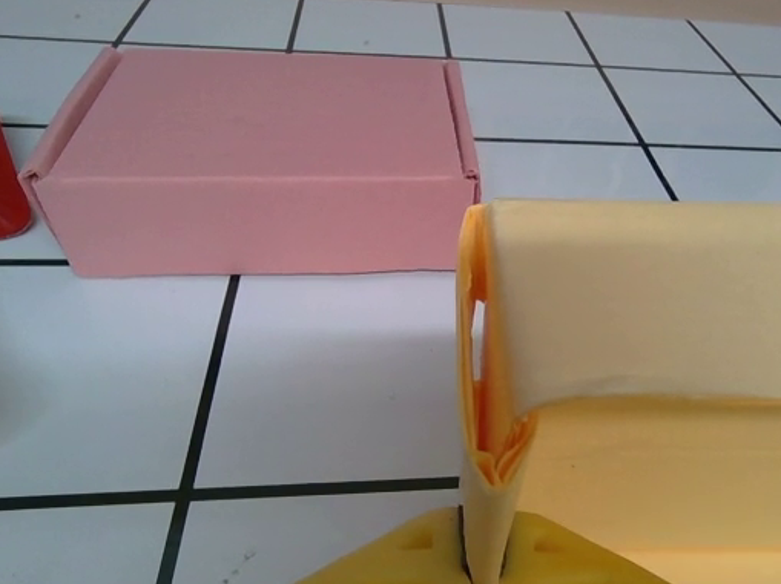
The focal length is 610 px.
Is more or less of the red shovel found on the photo's right half than on its left half?
less
With x growing to the right, is centre_x minus the red shovel's x greater than zero?
yes
